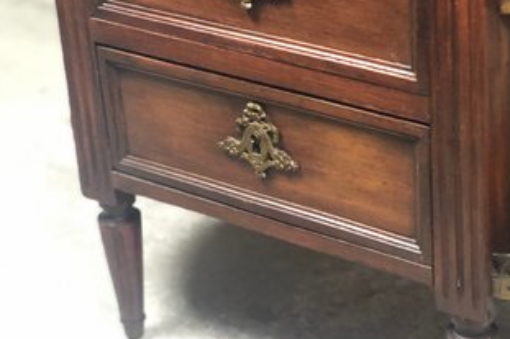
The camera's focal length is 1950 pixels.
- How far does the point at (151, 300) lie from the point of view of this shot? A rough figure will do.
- 234 centimetres
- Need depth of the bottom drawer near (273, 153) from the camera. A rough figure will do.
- 200 centimetres
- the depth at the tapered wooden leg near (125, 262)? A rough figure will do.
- 220 centimetres
